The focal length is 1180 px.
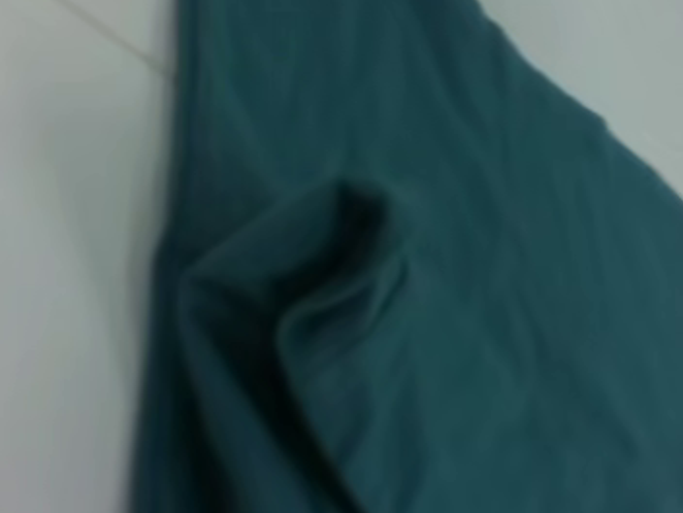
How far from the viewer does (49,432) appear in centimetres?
24.4

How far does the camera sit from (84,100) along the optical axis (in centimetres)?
30.2

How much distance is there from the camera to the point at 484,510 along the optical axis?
34.2 centimetres

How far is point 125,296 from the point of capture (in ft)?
0.921

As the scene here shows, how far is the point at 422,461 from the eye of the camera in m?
0.285

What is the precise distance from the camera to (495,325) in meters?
0.412

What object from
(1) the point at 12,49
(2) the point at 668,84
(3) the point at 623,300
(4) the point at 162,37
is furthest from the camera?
(2) the point at 668,84

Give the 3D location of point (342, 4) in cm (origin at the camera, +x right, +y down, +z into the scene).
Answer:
(0.0, -9.2, 43.5)

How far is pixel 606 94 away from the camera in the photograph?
2.074ft

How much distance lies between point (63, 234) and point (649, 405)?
285mm

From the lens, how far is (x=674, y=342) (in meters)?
0.532

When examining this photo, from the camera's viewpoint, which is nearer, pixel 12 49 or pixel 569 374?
pixel 12 49

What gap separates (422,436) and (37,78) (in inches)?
5.09

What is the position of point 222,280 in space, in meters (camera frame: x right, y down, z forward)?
(-0.027, 0.005, 0.264)

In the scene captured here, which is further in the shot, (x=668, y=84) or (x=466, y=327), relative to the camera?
(x=668, y=84)

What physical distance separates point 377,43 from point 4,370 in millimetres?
240

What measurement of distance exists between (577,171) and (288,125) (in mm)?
212

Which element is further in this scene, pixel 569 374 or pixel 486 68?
pixel 486 68

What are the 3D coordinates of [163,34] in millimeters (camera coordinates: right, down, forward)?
(-52, -65, 345)

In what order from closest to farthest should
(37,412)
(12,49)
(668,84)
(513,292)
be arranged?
(37,412) < (12,49) < (513,292) < (668,84)

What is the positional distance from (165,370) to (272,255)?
0.038m

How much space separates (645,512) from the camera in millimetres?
430
